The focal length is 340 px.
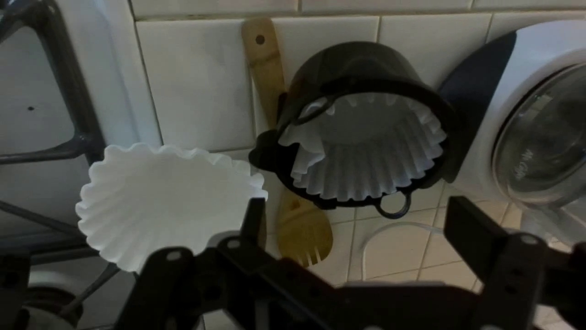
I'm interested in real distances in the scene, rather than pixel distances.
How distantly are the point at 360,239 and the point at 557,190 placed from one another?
0.206 meters

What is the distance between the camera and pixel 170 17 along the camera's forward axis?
0.246 meters

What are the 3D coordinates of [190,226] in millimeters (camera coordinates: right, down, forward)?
(-104, 58, 332)

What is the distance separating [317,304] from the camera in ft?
0.263

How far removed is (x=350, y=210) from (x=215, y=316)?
0.222m

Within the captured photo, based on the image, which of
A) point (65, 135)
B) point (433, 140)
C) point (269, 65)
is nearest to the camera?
point (433, 140)

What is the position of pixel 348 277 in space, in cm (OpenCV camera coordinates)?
(7.1, 14.6, 44.7)

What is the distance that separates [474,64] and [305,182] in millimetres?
189

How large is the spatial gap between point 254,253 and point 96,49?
0.225 metres

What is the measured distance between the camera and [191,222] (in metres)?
0.333

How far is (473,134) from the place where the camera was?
0.318 meters

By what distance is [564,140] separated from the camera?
0.268m

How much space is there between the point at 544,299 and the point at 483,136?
23.2cm

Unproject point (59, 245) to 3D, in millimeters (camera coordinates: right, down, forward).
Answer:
(-226, 75, 323)

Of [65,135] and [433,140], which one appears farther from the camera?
[65,135]

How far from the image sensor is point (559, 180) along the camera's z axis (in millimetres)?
280

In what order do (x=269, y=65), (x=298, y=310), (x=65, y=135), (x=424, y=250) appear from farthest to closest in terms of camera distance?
1. (x=424, y=250)
2. (x=65, y=135)
3. (x=269, y=65)
4. (x=298, y=310)

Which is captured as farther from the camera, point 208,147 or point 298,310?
point 208,147

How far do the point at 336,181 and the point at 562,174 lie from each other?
0.604ft

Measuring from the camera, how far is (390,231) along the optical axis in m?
0.422

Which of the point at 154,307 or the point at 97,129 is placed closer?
the point at 154,307

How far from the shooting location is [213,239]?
311mm

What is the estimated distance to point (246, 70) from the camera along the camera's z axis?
0.280 metres
